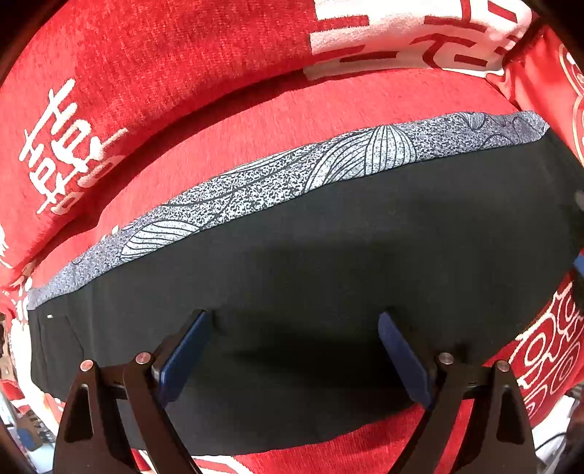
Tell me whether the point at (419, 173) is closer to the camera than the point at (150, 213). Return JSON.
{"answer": true}
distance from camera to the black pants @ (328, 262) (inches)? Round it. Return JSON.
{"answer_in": 5}
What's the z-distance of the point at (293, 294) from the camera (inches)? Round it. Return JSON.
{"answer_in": 5}
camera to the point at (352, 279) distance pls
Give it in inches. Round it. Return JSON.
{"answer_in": 5}
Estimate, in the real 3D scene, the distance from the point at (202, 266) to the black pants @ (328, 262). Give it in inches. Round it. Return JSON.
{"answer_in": 3}
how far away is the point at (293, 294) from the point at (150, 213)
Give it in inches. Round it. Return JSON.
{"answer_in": 5}
